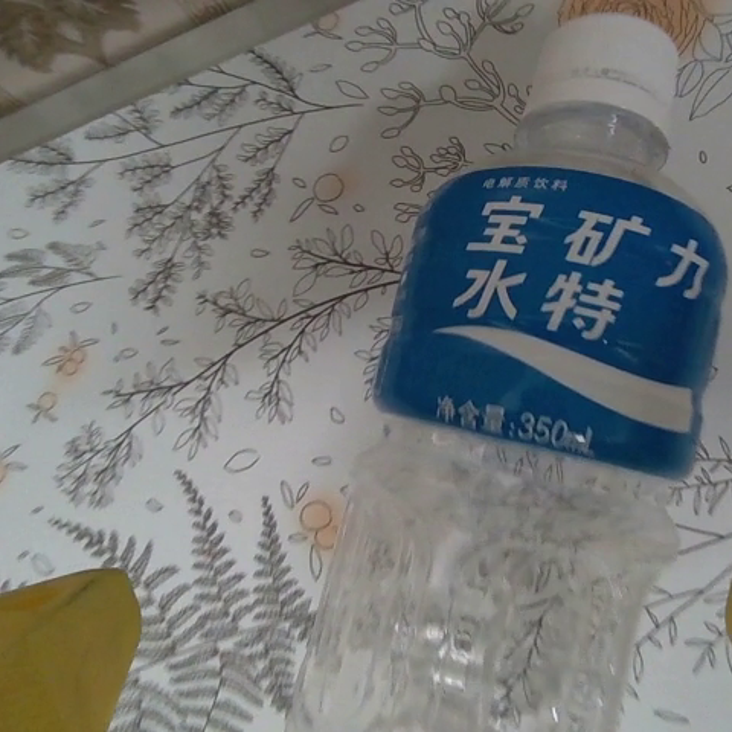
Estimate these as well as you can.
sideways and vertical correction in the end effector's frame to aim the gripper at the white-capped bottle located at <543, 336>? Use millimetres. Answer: right by 17 mm, then up by 36 mm
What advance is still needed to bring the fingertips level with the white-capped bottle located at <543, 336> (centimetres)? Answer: 1.7 cm
